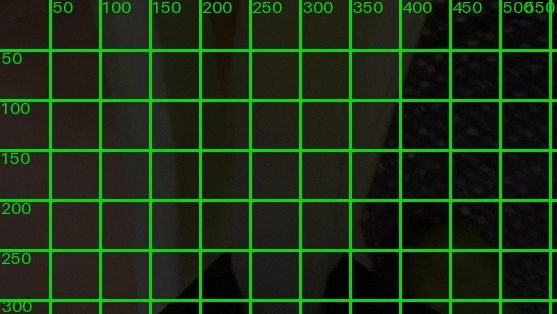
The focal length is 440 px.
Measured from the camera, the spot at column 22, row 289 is 14 cm away.
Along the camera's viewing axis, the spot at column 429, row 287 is 14 cm out.
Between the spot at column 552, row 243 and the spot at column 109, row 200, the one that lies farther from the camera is the spot at column 552, row 243.
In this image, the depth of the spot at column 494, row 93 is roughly 14 cm.
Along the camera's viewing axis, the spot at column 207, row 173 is 12 cm out.
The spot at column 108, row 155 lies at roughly 13 cm from the camera.
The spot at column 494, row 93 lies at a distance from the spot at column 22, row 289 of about 17 cm.
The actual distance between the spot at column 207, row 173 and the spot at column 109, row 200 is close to 4 cm.
